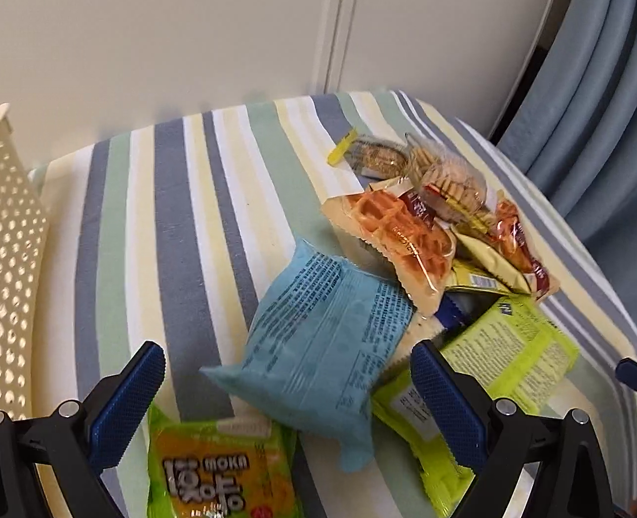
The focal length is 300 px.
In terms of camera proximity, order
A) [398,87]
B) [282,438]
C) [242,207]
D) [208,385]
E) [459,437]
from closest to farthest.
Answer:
1. [459,437]
2. [282,438]
3. [208,385]
4. [242,207]
5. [398,87]

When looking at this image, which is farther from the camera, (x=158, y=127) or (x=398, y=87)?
(x=398, y=87)

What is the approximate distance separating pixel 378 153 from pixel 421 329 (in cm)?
14.8

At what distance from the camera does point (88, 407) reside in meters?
0.059

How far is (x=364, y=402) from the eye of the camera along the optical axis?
112 millimetres

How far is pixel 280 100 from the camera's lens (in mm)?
285

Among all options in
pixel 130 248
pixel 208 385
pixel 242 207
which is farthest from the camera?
pixel 242 207

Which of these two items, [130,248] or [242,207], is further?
[242,207]

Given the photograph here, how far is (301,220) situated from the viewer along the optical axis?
0.689 ft

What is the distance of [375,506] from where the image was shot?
0.113 meters

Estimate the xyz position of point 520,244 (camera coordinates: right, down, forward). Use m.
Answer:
(0.160, -0.011, 0.201)

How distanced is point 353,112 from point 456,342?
0.256 metres

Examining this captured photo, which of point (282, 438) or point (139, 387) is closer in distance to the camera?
point (139, 387)

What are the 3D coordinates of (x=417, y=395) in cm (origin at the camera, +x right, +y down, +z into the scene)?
(4.7, 6.3, 12.6)

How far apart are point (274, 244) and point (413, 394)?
0.404 ft

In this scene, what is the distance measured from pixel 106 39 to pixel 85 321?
0.218 m

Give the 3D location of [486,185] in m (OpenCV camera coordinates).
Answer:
(0.119, -0.051, 0.186)

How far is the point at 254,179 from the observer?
224 millimetres

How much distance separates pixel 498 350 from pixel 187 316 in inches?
6.71

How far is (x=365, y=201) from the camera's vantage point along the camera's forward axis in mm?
153

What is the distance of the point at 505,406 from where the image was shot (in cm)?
6.8

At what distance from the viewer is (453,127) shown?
340 millimetres

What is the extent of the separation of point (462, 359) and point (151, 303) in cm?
17.1
